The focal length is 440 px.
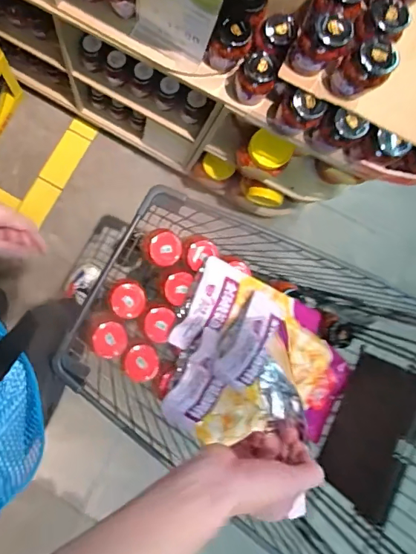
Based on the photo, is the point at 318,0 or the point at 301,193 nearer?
the point at 318,0

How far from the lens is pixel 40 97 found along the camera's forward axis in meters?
1.392

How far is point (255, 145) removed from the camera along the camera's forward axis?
0.969m

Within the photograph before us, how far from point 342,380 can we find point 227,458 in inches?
24.18

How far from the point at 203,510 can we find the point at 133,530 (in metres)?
0.068

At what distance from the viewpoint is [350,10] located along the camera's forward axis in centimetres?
64.5

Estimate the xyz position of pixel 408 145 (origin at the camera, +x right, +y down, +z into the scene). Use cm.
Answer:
(31.8, -23.4, 75.2)

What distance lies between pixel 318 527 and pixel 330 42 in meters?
0.883

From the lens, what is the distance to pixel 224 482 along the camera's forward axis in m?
0.515

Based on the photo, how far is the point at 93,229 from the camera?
1.484m

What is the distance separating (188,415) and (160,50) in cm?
71.7

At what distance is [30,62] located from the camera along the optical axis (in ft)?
4.028

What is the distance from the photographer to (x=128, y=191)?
1.484 metres

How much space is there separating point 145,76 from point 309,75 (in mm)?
439

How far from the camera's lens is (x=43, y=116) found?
1422mm

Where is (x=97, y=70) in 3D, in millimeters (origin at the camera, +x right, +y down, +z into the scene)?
(-292, -553, 1024)

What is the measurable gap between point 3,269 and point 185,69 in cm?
97.1

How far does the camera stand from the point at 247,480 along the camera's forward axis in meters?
0.528

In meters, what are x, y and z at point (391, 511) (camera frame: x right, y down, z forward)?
(0.283, 0.351, 0.945)
